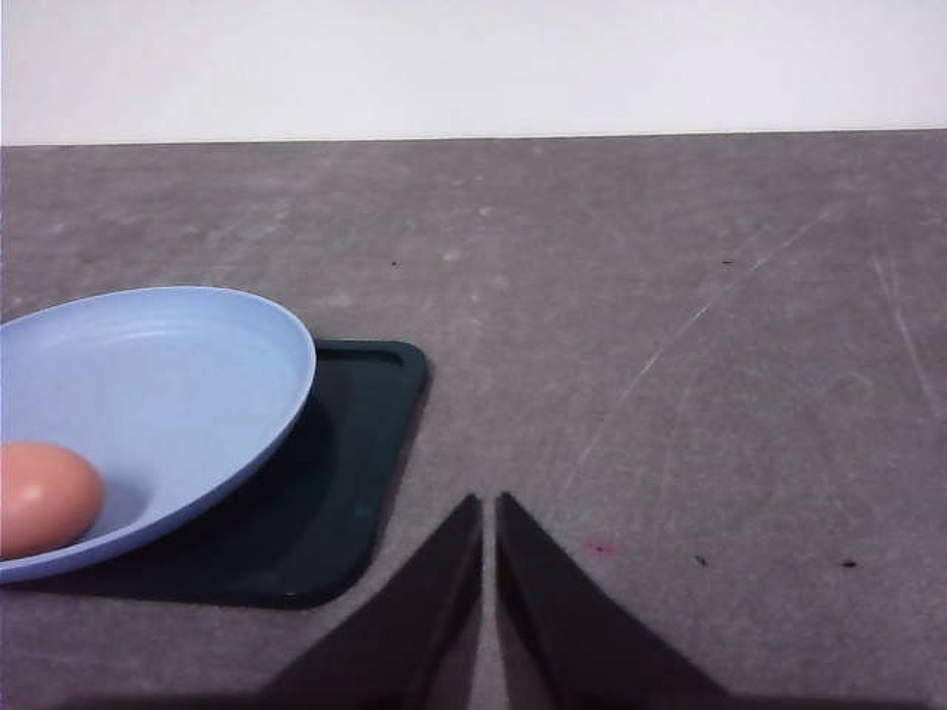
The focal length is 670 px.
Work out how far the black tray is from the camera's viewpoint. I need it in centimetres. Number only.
26.8
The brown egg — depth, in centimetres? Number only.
24.4
